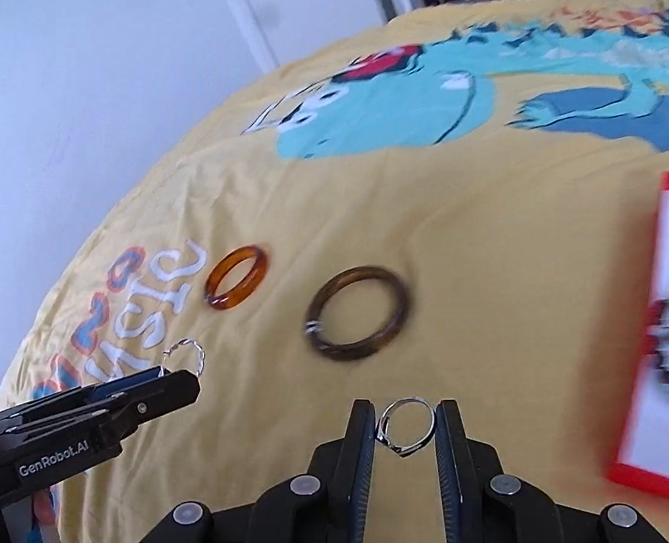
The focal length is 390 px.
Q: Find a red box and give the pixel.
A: (638, 437)
